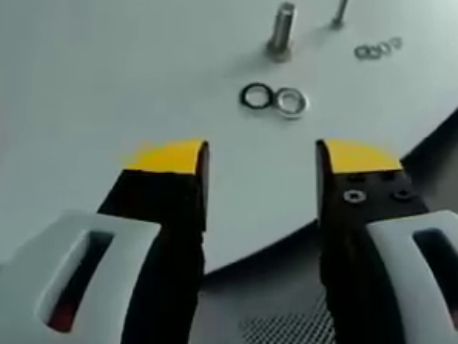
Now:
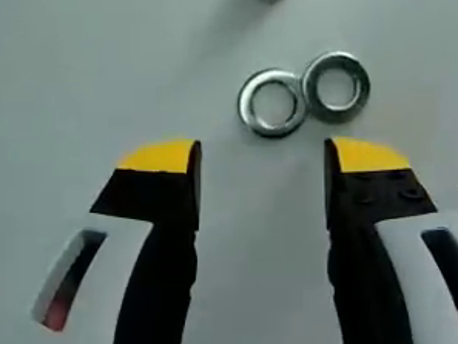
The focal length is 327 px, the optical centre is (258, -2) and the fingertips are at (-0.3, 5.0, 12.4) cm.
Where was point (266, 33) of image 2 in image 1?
[267, 71]
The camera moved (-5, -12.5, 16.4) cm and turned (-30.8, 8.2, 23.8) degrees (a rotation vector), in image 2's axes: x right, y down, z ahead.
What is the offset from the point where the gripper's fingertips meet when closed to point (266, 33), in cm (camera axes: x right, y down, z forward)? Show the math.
In image 1: (267, 71)
Lens distortion: small
With the camera's turn undone = (267, 71) rotated by (30.8, -8.2, -23.8) degrees = (212, -105)
Parallax in y = -105 - 33 = -138 px
Pixels from centre = -105 - (-2) = -103 px
Depth = (focal length * move down - pixels from centre * move ahead) / parallax = (327 * (-12.5) - (-103) * 16.4) / (-138) = (-4087.5 - (-1689.2)) / (-138) = -2398.3 / (-138) = 17.4 cm
Right of the camera = (x - centre x) * depth / focal length = (266 - 258) * 17.4 / 327 = 0.4 cm
Down from the camera = (y - centre y) * depth / focal length = (33 - (-2)) * 17.4 / 327 = 1.9 cm
Offset = (right, down, depth) - fingertips = (0.4, 1.9, 17.4) - (-0.3, 5.0, 12.4) = (0.7, -3.1, 5.0) cm
If I closed now, would that point be between the fingertips? no
